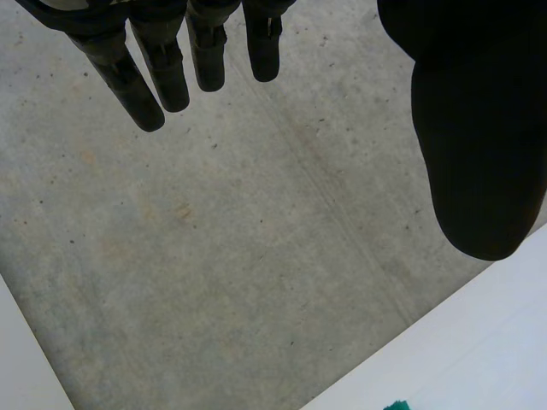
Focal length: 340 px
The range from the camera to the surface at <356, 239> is 0.643 meters.
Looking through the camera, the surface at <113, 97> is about 0.642 meters away.
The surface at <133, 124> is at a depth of 0.640 meters.
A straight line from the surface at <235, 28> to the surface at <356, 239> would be 0.498 meters long.
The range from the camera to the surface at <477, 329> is 0.479 meters.
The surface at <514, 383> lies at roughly 0.353 meters from the camera.
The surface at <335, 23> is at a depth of 0.712 meters.
